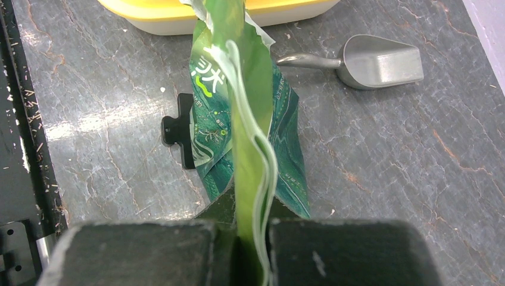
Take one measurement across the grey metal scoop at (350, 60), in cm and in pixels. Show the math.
True size ≈ 7.0 cm
Edges: (350, 37), (350, 86)
Apparent size = 86 − 37 = 49 px
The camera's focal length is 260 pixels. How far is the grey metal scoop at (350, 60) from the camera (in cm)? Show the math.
Distance = focal length × true size / apparent size = 260 × 7.0 / 49 = 37.1 cm
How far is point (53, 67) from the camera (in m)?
0.33
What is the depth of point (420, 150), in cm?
40.1
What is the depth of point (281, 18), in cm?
36.2
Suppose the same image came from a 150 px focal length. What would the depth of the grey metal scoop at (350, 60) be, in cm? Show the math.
Distance = focal length × true size / apparent size = 150 × 7.0 / 49 = 21.4 cm
